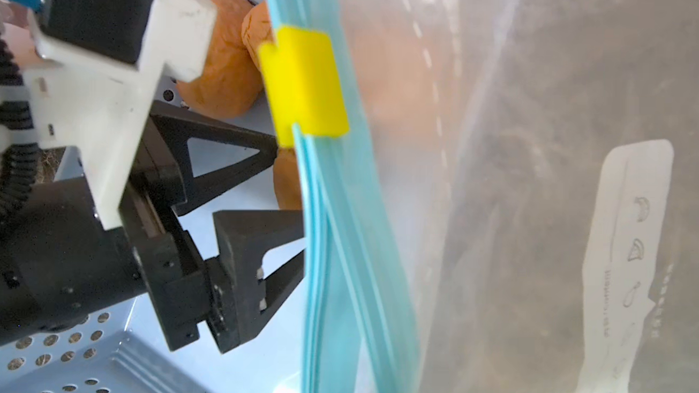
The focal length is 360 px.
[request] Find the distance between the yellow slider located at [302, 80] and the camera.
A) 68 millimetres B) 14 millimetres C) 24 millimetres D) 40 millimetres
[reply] A) 68 millimetres
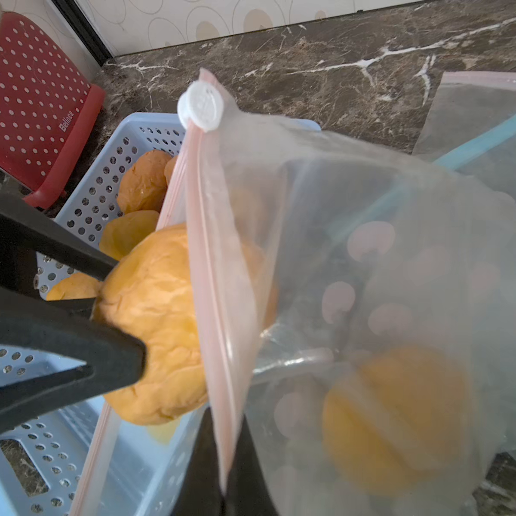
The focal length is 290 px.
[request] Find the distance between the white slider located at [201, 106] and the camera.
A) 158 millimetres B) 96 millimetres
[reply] B) 96 millimetres
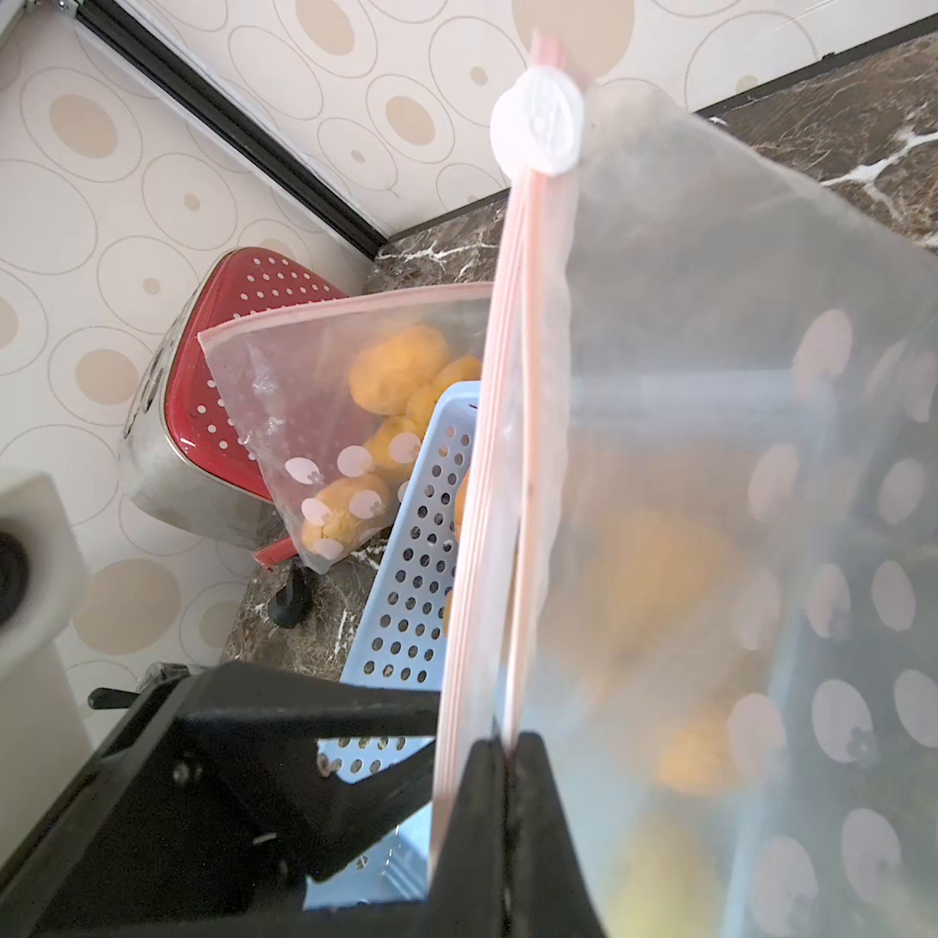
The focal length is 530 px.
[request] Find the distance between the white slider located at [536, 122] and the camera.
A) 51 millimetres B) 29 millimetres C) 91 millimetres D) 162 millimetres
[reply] C) 91 millimetres
